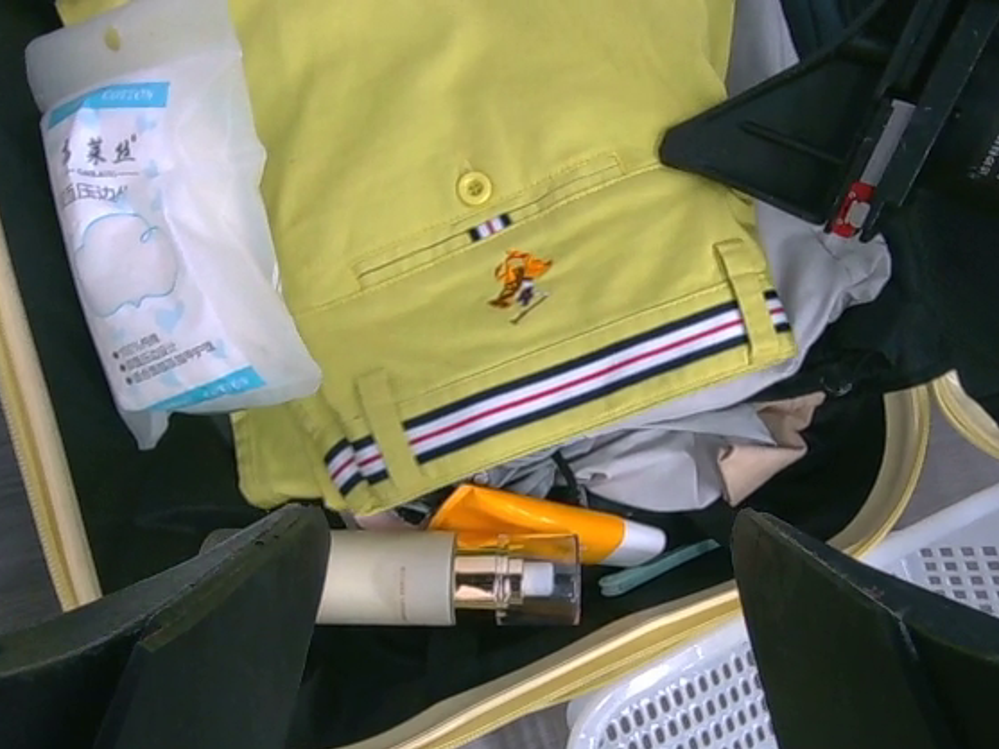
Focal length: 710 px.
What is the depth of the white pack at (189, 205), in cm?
25.0
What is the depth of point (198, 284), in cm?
25.1
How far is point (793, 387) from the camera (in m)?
0.382
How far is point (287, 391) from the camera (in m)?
0.266
